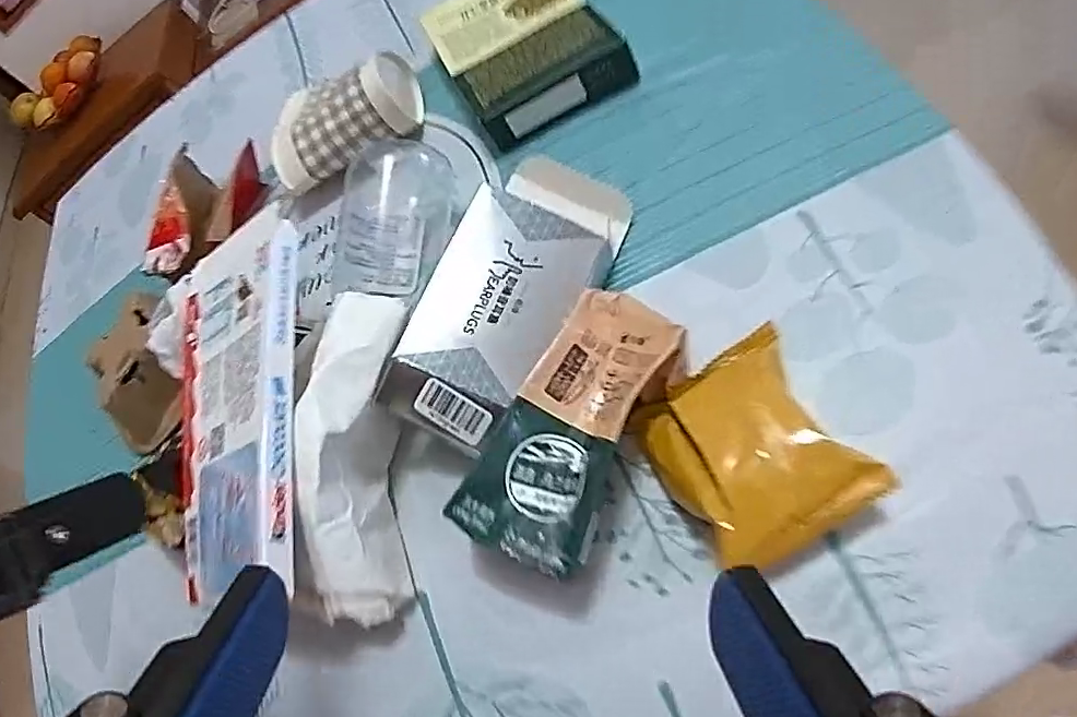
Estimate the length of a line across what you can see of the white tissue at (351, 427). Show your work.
Real size ≈ 13.5 cm
Endpoints: (349, 293), (356, 622)
Size in pixels = √((356 − 349)² + (622 − 293)²) = 329 px
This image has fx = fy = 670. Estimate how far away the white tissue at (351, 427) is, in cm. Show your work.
Depth = focal length × real size ÷ size in pixels = 670 × 13.5 ÷ 329 = 27.5 cm
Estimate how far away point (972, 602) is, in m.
0.190
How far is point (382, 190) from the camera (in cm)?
30.1
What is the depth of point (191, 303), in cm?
31.5
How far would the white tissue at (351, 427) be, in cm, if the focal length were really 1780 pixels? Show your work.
Depth = focal length × real size ÷ size in pixels = 1780 × 13.5 ÷ 329 = 73.0 cm
